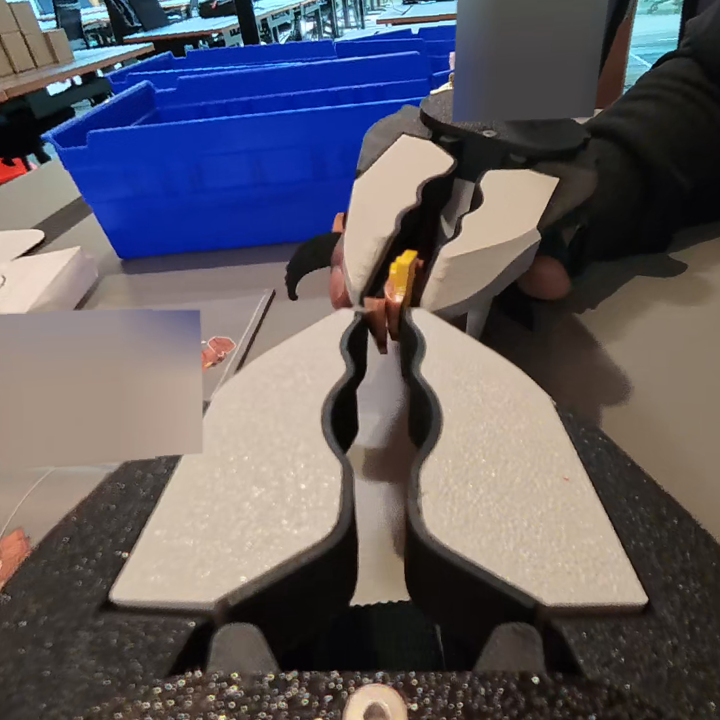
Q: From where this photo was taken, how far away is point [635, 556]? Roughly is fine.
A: 7 cm.
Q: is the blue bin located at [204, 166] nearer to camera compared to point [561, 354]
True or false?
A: False.
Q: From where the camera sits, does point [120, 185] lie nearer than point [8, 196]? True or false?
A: True.
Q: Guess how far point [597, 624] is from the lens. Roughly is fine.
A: 6 cm.
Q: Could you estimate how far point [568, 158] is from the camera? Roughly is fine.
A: 21 cm.
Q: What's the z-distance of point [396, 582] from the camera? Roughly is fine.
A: 19 cm.
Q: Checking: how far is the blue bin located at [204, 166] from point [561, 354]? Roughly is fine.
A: 28 cm.
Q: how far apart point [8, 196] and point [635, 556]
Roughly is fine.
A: 75 cm.
